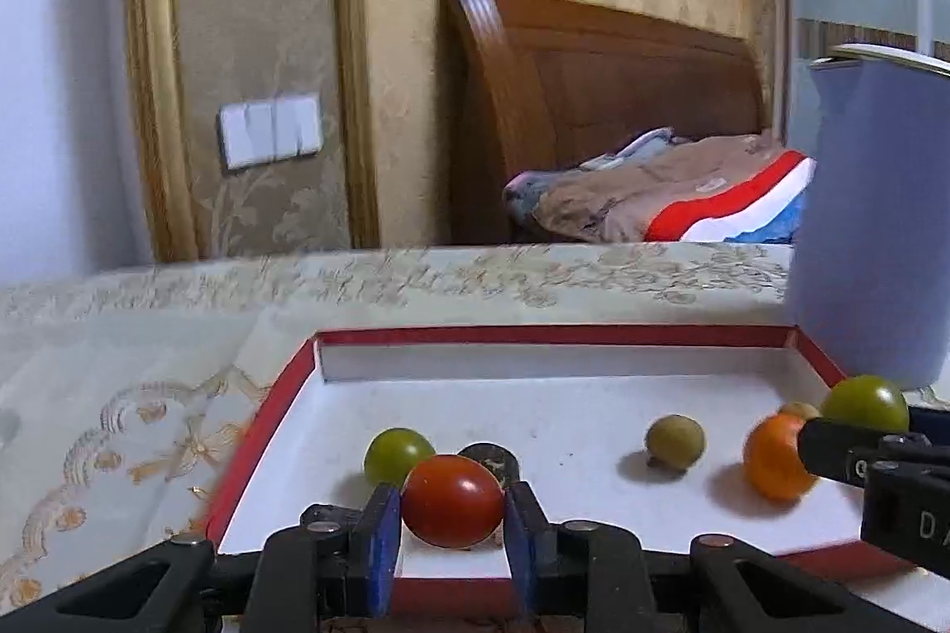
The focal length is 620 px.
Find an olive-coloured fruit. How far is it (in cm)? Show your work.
Location: (674, 440)
Edge pixels: (666, 471), (683, 415)
Apparent span = √((683 − 666)² + (471 − 415)²) = 59 px
Actual span ≈ 2.9 cm
Distance = focal length × actual span ÷ apparent span = 620 × 2.9 ÷ 59 = 30.5 cm
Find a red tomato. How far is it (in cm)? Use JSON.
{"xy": [453, 500], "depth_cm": 14.6}
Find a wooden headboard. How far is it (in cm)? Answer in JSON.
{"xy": [589, 114], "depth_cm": 140.0}
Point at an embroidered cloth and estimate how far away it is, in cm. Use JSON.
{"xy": [44, 395], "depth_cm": 38.7}
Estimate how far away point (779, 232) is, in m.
1.294
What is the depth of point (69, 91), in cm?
72.9
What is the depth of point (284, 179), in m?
0.957
